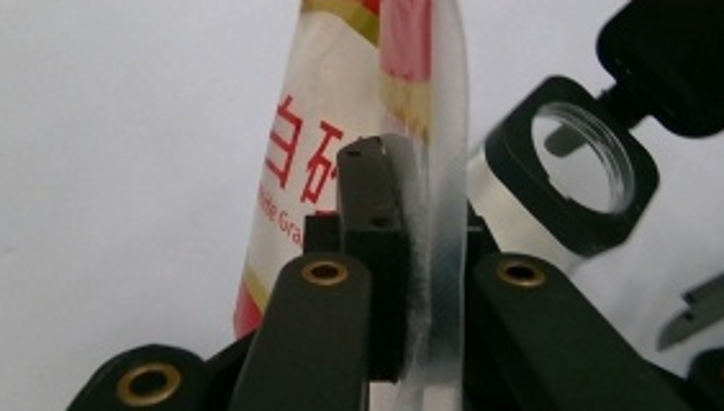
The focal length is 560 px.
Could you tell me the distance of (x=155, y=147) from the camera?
0.859 feet

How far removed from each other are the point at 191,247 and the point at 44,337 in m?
0.068

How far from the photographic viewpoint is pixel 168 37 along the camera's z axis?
0.953 feet

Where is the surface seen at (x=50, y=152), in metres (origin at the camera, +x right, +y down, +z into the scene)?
(-0.140, -0.023, 0.240)

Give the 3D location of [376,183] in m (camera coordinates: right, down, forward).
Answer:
(0.002, -0.004, 0.098)

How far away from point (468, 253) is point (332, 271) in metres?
0.021

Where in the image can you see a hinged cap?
[571,165]

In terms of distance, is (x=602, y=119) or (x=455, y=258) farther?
(x=602, y=119)

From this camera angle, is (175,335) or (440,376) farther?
(175,335)

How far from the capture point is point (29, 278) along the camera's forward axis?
0.217 meters

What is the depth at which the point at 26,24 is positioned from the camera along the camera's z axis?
26.1cm

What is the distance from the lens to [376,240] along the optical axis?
0.275ft

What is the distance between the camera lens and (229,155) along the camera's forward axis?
0.908 feet

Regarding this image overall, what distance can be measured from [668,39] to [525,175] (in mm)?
94

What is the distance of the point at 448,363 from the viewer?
0.079 meters

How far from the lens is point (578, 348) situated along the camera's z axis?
0.063 meters

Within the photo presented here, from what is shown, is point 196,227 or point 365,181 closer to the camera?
point 365,181

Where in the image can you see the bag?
(340, 24)

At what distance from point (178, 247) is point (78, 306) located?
0.155ft
